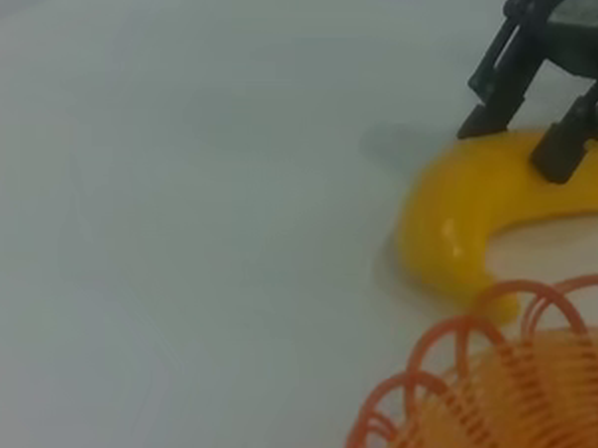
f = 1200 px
1. From the camera, how far is the point at (408, 60) (centimetres)? Tell me briefly.
Roughly 67.4 centimetres.
2. I'm wondering how far the banana at (549, 201) is from the point at (379, 367). Answer in centimetres. Tell me briefly.
approx 12.5 centimetres
3. Checking: how far is the banana at (549, 201) from my camera right now (centimetres)? Tell me briefly.
Looks like 48.5 centimetres.
4. Which is at a greater distance from the camera, the point at (448, 38) or the point at (151, 169)? Answer in a sentence.
I think the point at (448, 38).
5. Work out how far the point at (424, 272) is from the camera's viewpoint. Answer in centimetres. Tell me briefly.
Maybe 43.6 centimetres.
6. The point at (214, 106) and the point at (161, 258): which one is nearer to the camera? Tell me briefly.
Closer: the point at (161, 258)
7. How far into the scene is the point at (379, 367), counting from the camera (centimetres)? Answer in a sentence.
It's about 39.9 centimetres away.
